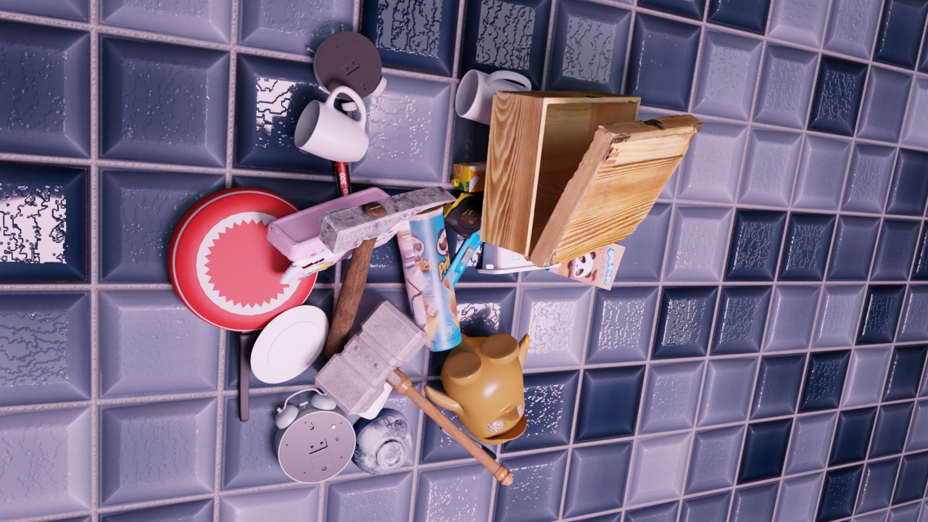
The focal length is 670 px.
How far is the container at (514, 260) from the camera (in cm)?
113.3
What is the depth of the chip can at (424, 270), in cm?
106.4
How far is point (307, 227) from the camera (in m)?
0.915
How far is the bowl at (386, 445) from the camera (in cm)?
110.8
